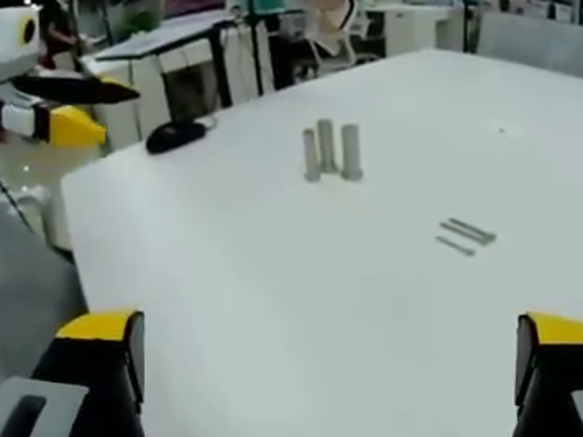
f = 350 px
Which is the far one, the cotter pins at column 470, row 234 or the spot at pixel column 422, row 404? The cotter pins at column 470, row 234.
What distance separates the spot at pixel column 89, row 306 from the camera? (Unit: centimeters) 27.9 cm.
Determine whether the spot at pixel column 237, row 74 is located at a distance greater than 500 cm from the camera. No.
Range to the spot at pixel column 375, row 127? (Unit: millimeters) 527 mm.
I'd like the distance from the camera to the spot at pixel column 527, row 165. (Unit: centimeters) 37.9 cm.
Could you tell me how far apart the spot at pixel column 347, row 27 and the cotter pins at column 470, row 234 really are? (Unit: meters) 2.302 m.
